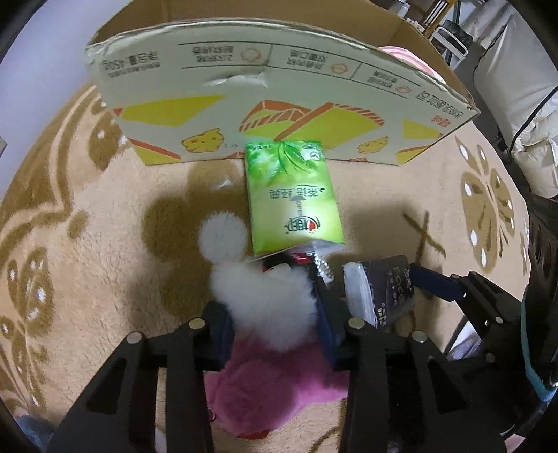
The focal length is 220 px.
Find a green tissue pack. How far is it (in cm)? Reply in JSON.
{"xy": [293, 202], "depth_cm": 12.0}
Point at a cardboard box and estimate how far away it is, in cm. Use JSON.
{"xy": [279, 87], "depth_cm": 8.6}
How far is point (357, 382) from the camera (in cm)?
4.9
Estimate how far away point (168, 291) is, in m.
0.118
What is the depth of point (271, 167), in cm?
12.6
